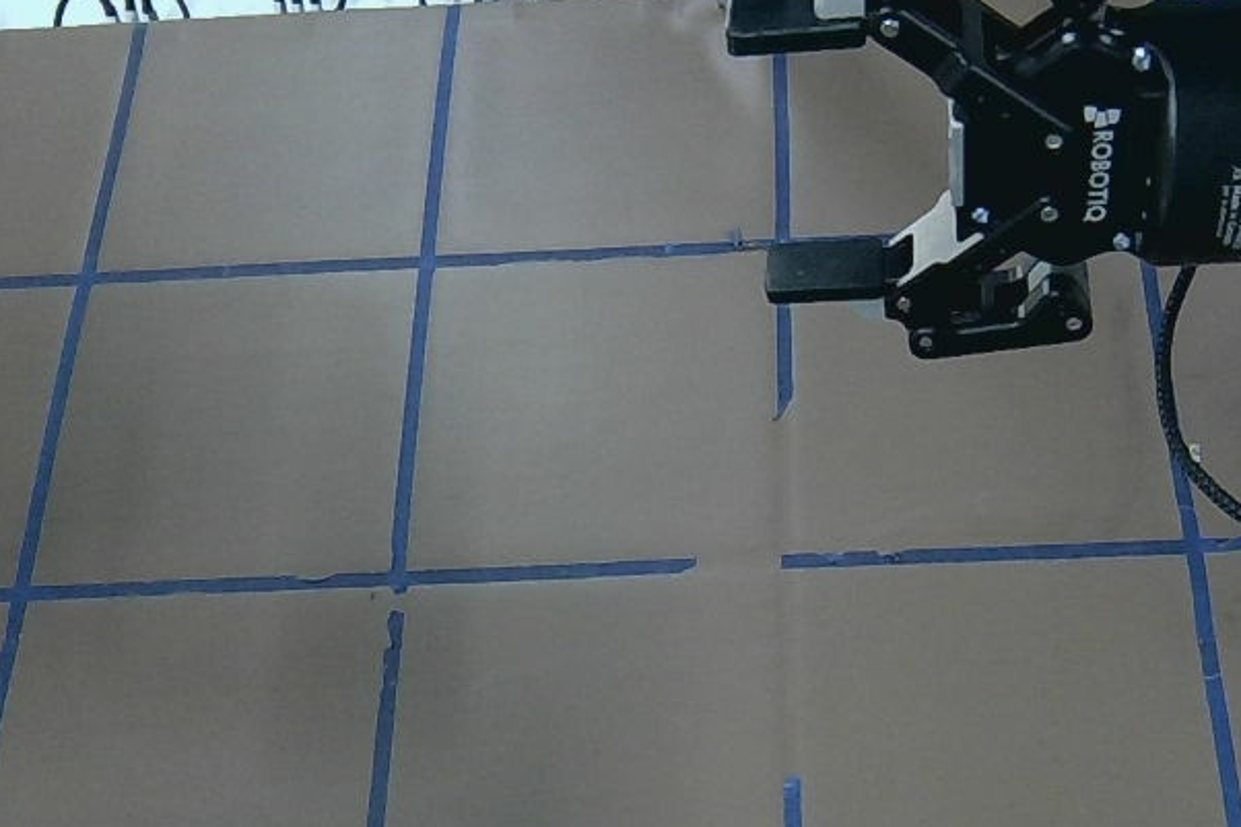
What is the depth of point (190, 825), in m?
0.833
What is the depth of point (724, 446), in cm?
92.0
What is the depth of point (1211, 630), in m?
0.852
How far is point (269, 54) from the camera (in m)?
1.085
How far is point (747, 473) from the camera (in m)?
0.910
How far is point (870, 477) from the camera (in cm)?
90.4
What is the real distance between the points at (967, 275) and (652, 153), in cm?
63.6
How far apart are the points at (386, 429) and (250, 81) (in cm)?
33.9
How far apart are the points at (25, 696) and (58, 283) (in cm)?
30.8
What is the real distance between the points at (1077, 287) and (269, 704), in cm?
59.1
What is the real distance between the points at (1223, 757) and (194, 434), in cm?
67.7
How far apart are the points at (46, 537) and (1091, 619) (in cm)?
65.7
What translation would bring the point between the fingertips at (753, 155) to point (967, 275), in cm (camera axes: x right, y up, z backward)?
6.6, -3.4, -1.0
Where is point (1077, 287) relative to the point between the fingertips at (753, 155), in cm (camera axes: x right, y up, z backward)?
10.3, -3.4, -2.8
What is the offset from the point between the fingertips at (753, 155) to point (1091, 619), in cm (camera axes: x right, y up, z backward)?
20.1, -14.9, -43.0
